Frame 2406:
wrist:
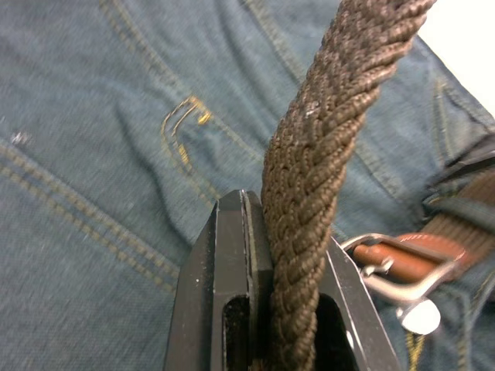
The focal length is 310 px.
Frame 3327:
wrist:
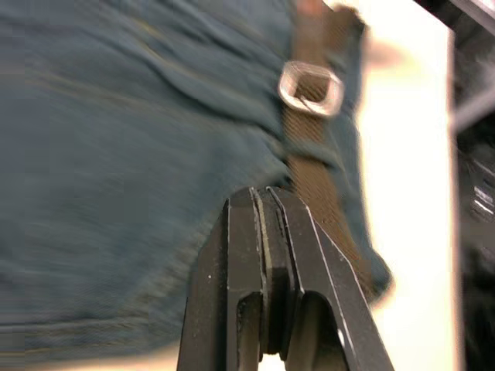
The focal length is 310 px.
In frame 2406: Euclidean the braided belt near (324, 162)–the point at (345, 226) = 10.5 cm
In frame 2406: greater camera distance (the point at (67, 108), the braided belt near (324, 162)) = the point at (67, 108)
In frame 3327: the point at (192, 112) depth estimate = 21.4 cm
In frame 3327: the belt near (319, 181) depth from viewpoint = 20.7 cm
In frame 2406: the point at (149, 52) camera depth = 17.5 cm
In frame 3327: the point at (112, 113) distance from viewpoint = 19.5 cm
